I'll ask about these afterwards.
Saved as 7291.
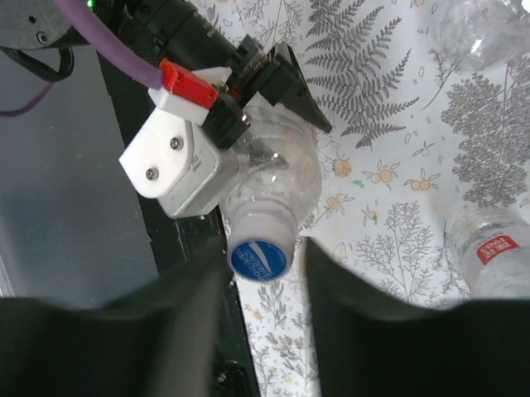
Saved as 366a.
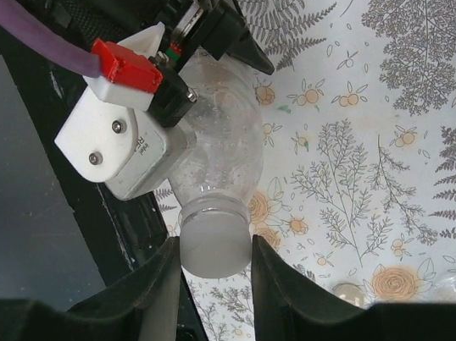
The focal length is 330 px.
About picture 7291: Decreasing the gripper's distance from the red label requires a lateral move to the right.
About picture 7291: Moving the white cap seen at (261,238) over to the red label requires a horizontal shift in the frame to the right.
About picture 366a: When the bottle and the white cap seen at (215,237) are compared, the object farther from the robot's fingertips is the bottle.
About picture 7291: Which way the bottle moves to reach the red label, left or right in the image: right.
